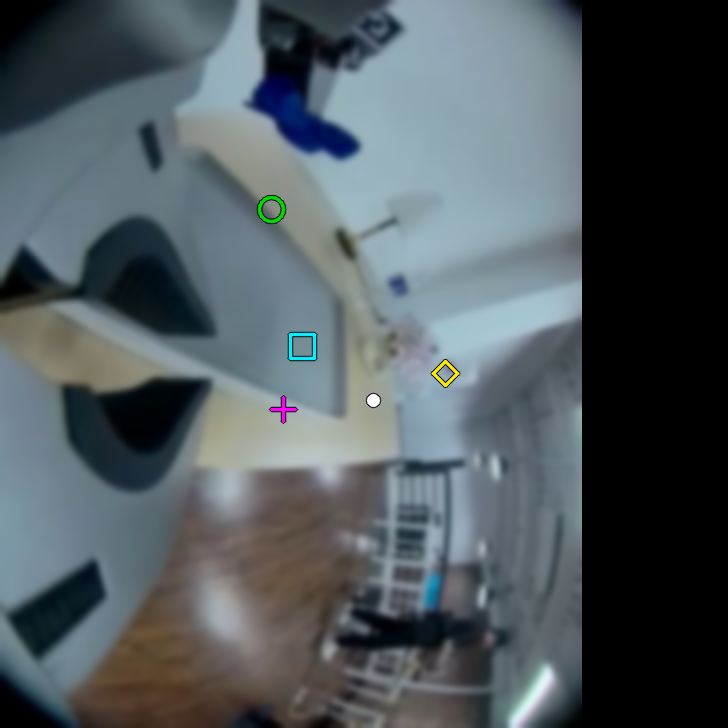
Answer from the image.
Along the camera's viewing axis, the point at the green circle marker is 0.318 meters out.
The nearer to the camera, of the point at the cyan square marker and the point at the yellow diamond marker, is the point at the cyan square marker.
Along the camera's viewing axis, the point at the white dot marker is 0.513 meters out.
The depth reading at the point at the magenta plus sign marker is 0.224 meters.
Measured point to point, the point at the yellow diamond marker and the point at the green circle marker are 1.828 meters apart.
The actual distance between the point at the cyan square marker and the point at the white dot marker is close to 0.344 meters.
